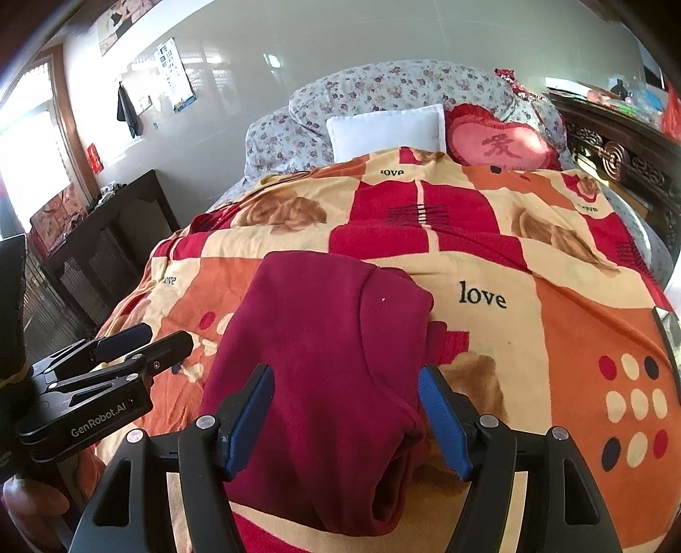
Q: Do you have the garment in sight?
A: Yep
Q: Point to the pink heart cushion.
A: (x=497, y=144)
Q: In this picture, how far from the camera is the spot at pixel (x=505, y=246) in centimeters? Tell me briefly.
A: Looks like 28.4 centimeters.
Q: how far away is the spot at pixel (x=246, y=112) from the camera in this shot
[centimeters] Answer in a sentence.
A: Its depth is about 105.4 centimeters.
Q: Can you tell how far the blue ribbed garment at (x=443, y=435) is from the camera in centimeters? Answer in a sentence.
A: I can't see the blue ribbed garment here.
